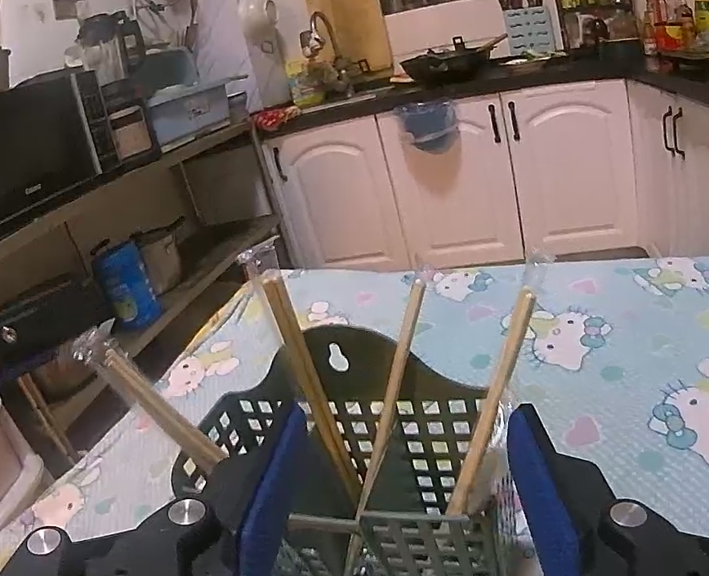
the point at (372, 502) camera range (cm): 22
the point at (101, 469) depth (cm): 45
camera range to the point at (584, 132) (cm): 139
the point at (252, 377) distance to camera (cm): 54
